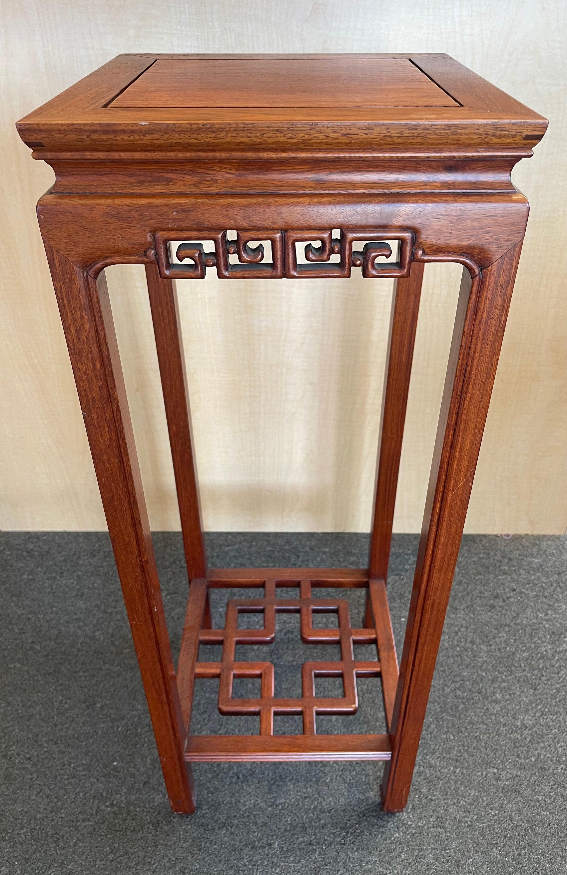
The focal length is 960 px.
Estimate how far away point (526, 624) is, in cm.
132.0
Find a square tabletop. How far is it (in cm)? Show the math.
Location: (280, 107)
Edge pixels: (17, 124), (538, 116)
Size in the image = √((538 - 17)² + (124 - 116)²) = 521 px
Actual size ≈ 37.7 cm
Depth = focal length · actual size / size in the image = 960 · 37.7 / 521 = 69.5 cm
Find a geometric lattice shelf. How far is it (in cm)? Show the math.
Location: (265, 669)
Edge pixels: (178, 672), (395, 658)
Size in the image = √((395 - 178)² + (672 - 658)²) = 217 px
Actual size ≈ 25.9 cm
Depth = focal length · actual size / size in the image = 960 · 25.9 / 217 = 114.6 cm
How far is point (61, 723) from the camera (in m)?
1.180
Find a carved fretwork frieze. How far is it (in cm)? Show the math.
Location: (284, 254)
Edge pixels: (157, 256), (410, 252)
Size in the image = √((410 - 157)² + (256 - 252)²) = 253 px
Actual size ≈ 18.5 cm
Depth = focal length · actual size / size in the image = 960 · 18.5 / 253 = 70.2 cm
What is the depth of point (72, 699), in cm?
121.0
